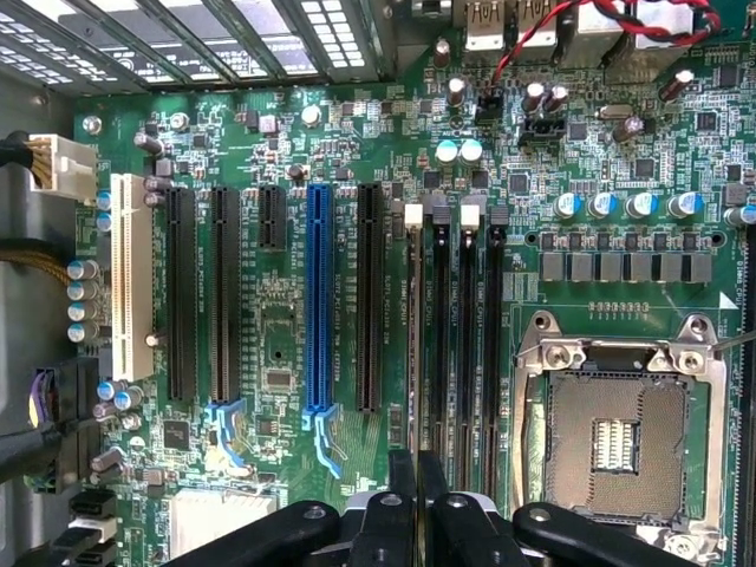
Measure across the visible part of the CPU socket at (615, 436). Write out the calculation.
Actual span ≈ 7.7 cm
Endpoints: (513, 433), (723, 440)
Apparent span = √((723 - 513)² + (440 - 433)²) = 210 px
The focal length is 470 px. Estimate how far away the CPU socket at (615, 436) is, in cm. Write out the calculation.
Depth = focal length × actual span / apparent span = 470 × 7.7 / 210 = 17.2 cm
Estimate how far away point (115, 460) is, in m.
0.21
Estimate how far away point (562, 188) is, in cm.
17.9
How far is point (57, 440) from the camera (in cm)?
16.2
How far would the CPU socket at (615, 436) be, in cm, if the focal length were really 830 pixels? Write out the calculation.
Depth = focal length × actual span / apparent span = 830 × 7.7 / 210 = 30.4 cm
